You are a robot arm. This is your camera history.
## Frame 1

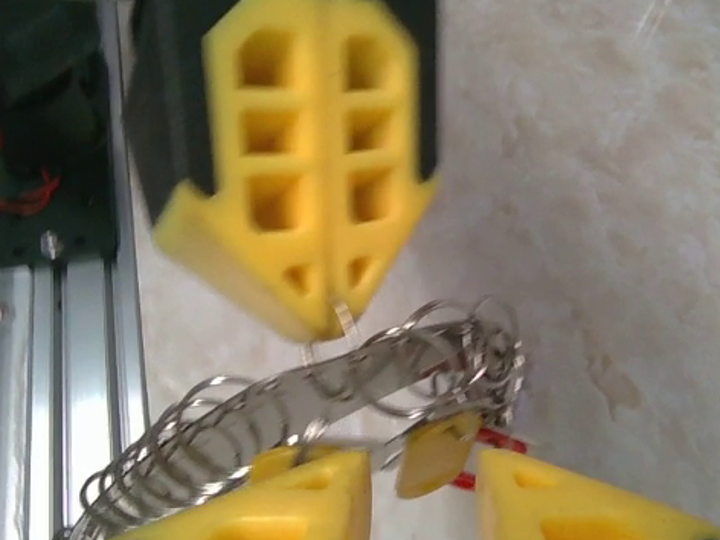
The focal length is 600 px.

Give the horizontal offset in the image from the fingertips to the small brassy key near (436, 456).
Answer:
Right: 3 mm
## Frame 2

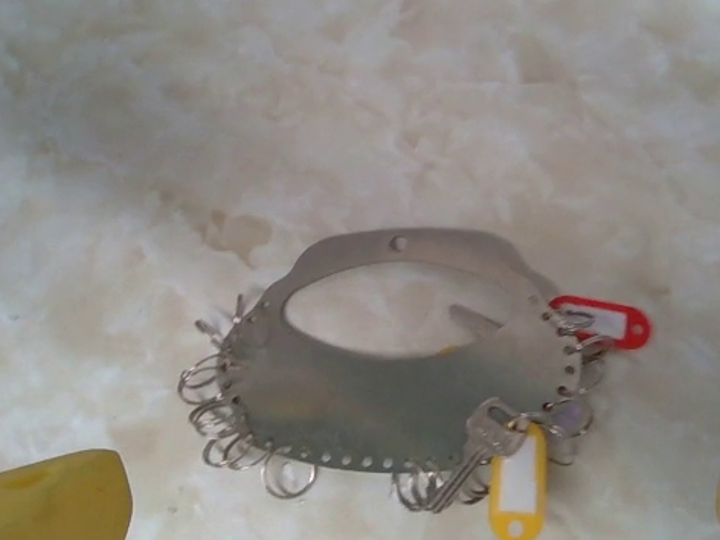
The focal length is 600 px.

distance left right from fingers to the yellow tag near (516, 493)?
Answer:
Right: 37 mm
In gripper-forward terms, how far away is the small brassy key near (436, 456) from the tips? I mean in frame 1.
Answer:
About 40 mm
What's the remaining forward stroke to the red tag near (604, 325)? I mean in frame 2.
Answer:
About 173 mm
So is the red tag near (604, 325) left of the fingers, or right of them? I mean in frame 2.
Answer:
Right
